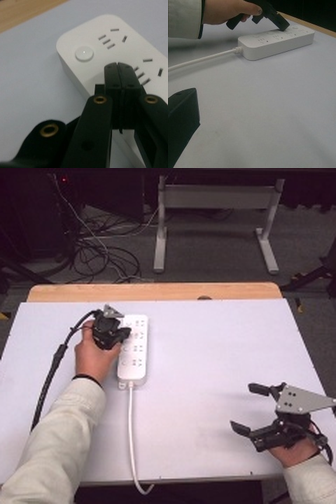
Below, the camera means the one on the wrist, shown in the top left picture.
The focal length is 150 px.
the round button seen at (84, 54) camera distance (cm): 12.3
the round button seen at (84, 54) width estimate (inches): 0.6
